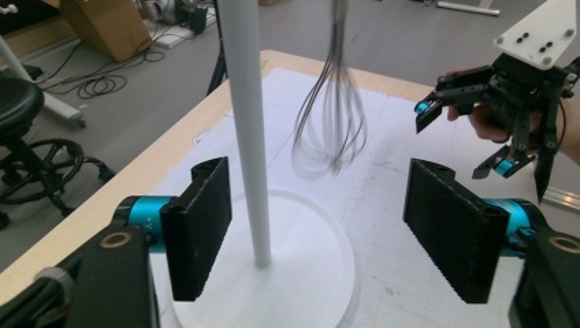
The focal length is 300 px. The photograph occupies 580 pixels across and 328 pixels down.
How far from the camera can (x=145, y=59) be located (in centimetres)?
189.0

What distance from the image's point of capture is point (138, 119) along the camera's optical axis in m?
1.489

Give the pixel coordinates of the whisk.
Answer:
(331,115)

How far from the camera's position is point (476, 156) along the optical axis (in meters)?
0.472

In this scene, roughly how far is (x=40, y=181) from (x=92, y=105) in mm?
615

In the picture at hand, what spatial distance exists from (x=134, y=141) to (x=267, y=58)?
95.1cm

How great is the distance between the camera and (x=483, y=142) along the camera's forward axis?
49.4 centimetres

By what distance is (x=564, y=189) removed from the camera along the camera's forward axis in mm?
1196

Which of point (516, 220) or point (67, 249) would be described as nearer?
point (516, 220)

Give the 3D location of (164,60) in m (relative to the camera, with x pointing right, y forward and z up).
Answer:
(-0.796, 1.877, 0.657)

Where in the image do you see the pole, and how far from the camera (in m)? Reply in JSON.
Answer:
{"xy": [248, 130], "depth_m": 0.187}

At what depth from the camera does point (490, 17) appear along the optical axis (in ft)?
7.903

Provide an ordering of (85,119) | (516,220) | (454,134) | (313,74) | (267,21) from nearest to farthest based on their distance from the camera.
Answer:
(516,220), (454,134), (313,74), (85,119), (267,21)

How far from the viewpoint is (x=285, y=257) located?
343mm

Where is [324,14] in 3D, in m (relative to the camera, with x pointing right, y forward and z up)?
(0.287, 2.446, 1.240)

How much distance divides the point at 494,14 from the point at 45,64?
10.889ft

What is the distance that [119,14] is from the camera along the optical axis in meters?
1.724

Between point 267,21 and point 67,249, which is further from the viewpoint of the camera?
point 267,21

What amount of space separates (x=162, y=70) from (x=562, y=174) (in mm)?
2111
